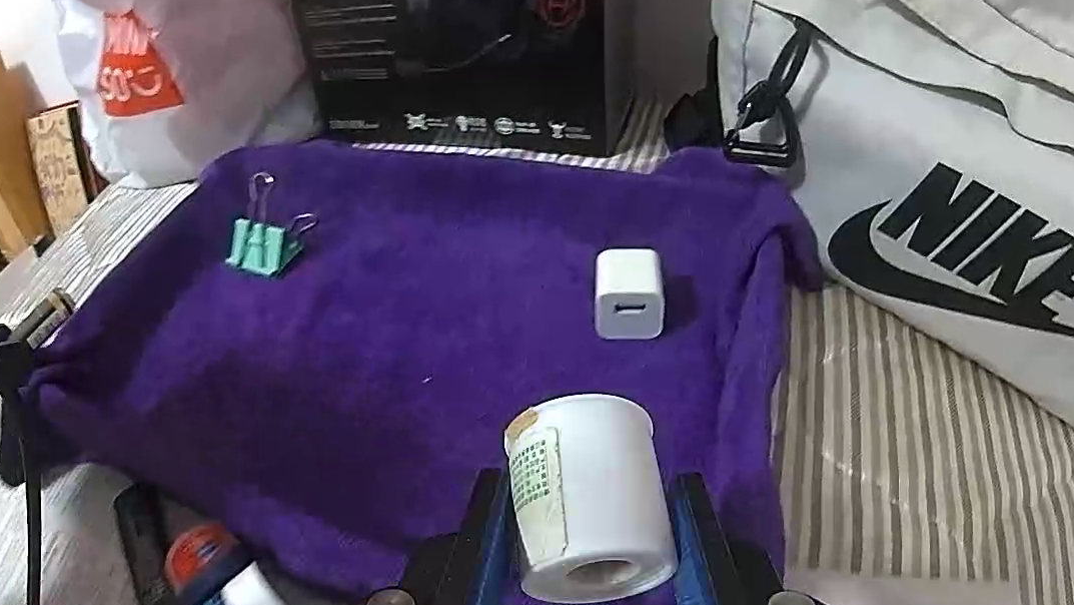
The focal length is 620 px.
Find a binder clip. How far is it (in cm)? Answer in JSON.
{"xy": [264, 242], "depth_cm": 29.8}
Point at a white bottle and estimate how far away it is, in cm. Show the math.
Pixel: (592, 503)
Edges: (513, 508), (664, 490)
Apparent span = √((664 − 513)² + (508 − 490)²) = 152 px
Real span ≈ 2.7 cm
Distance = focal length × real span / apparent span = 620 × 2.7 / 152 = 11.0 cm
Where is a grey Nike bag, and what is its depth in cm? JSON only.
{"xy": [1030, 150], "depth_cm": 18.1}
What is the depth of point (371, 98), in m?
0.375
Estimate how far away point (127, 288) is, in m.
0.266
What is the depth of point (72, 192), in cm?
59.6
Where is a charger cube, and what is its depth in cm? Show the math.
Pixel: (627, 292)
Edges: (629, 248), (629, 340)
Apparent span = 340 − 248 = 92 px
Real span ≈ 3.8 cm
Distance = focal length × real span / apparent span = 620 × 3.8 / 92 = 25.6 cm
